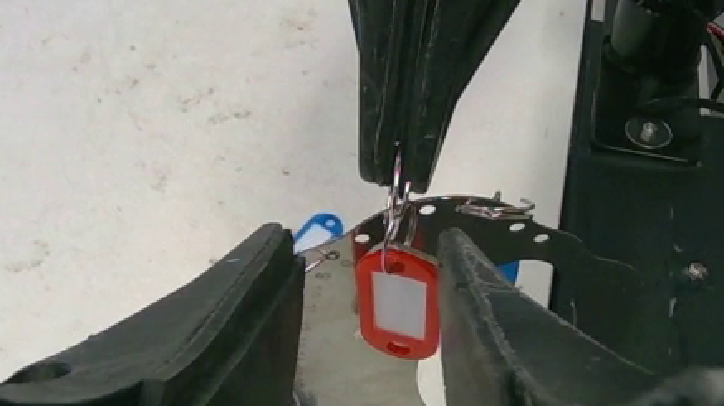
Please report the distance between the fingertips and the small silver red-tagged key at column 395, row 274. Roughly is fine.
0.03 meters
